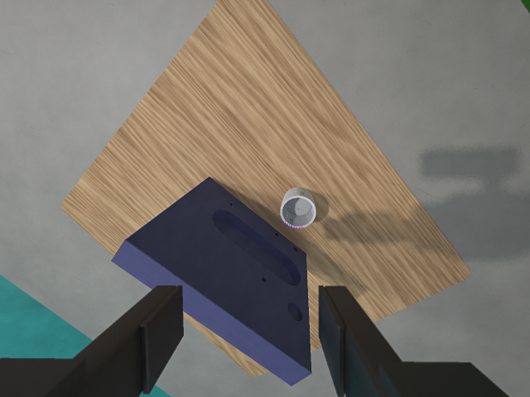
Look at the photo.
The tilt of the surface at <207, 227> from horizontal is 90°.
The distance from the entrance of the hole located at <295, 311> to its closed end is 4 millimeters.
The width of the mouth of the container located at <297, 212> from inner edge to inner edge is 33 millimeters.
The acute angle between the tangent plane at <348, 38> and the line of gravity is 90°.
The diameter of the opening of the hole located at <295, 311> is 17 millimeters.
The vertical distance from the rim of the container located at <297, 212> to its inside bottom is 26 millimeters.
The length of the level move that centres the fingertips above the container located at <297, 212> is 26 millimeters.
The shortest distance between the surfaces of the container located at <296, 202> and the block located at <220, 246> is 28 millimeters.
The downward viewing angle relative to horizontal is 68°.
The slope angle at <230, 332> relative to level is 0°.
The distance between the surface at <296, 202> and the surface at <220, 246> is 107 millimeters.
